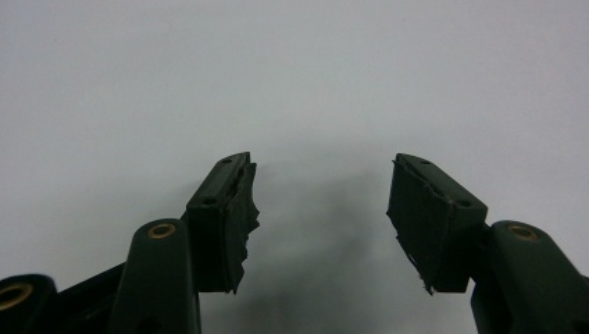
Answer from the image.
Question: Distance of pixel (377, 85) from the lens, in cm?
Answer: 15.7 centimeters

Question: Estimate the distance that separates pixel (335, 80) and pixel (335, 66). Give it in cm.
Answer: 1.0 centimeters

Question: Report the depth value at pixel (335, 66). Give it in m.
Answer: 0.163 meters

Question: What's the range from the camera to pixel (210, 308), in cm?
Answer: 10.8 centimeters

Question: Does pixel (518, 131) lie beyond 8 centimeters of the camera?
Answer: yes

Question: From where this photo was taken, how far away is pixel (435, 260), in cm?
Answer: 7.4 centimeters

